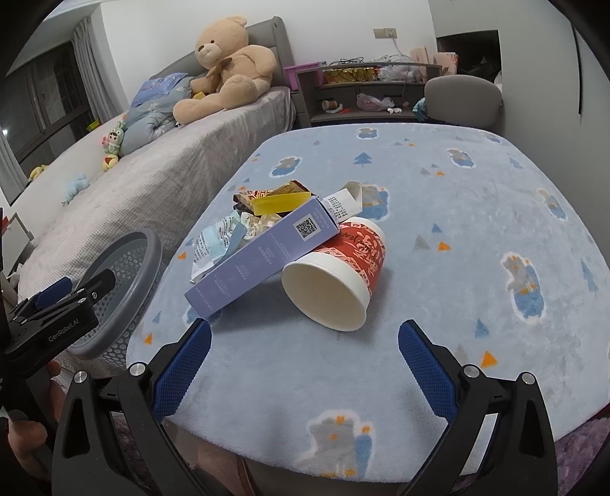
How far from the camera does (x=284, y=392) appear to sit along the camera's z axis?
0.163 meters

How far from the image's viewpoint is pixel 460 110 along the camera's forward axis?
644 mm

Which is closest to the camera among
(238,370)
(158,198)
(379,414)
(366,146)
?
(379,414)

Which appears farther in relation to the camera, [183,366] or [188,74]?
[188,74]

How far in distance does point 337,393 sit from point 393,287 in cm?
10.9

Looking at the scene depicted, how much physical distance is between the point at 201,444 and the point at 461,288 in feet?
0.901

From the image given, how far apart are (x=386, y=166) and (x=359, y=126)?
0.861 ft

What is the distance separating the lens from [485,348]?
0.142 m

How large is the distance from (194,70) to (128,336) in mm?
2006

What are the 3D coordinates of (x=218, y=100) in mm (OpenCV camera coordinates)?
(-548, -967, 1159)

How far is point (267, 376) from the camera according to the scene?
0.572ft

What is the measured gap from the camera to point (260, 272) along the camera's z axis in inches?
7.15

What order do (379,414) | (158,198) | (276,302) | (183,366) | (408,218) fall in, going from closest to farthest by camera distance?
(183,366)
(379,414)
(276,302)
(408,218)
(158,198)

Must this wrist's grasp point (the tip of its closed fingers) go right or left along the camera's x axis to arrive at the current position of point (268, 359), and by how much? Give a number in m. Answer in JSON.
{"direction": "left", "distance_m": 0.033}

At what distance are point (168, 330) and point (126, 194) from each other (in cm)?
46.1

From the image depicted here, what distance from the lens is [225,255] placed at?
0.213 meters

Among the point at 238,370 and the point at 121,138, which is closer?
the point at 238,370

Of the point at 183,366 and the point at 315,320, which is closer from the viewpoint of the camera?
the point at 183,366

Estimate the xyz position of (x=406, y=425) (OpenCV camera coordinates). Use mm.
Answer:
(72, 121, 123)

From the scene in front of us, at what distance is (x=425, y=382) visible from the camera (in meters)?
0.077

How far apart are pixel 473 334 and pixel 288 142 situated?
1.808 feet

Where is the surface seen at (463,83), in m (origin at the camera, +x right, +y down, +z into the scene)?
(0.585, -0.638, 0.538)

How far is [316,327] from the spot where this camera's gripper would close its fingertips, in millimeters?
74

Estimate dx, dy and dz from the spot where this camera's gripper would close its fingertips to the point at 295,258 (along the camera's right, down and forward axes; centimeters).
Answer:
(-0.9, -3.5, 4.6)

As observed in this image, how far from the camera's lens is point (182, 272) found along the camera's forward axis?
287 millimetres

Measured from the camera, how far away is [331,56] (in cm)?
130.1

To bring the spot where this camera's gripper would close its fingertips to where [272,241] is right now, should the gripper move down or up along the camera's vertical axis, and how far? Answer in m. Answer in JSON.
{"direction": "up", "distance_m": 0.047}
